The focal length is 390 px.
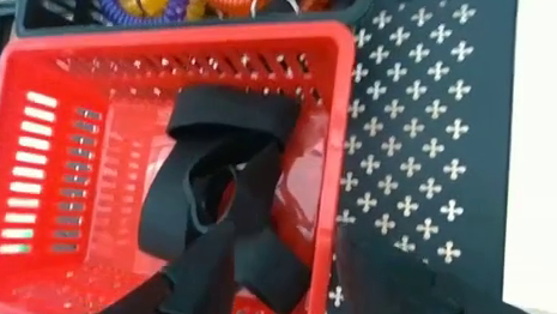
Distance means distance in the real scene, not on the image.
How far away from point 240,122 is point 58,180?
0.097m

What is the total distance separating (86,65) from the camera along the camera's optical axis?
0.549ft

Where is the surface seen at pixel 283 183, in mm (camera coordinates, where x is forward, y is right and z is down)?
(173, 2, 12)

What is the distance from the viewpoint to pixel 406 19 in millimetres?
174

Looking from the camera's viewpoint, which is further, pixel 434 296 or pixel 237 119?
pixel 237 119

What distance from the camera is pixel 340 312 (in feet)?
0.525

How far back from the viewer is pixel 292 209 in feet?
0.557

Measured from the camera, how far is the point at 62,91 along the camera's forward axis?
7.23 inches

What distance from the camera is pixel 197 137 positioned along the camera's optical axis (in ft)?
0.543

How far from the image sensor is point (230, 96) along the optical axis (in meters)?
0.161

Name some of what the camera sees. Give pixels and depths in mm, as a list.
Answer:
- black clip [221,175]: 165 mm
- red basket [173,60]: 150 mm
- black perforated box [411,139]: 165 mm

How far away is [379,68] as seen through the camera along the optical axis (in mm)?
174

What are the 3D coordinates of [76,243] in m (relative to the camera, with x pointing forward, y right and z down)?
(0.186, -0.101, 0.043)

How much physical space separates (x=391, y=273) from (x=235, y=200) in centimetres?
8.1

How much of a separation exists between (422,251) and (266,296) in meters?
0.064

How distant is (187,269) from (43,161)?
14.1 centimetres

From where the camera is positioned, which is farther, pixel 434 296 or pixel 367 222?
pixel 367 222

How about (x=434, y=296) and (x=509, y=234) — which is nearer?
(x=434, y=296)
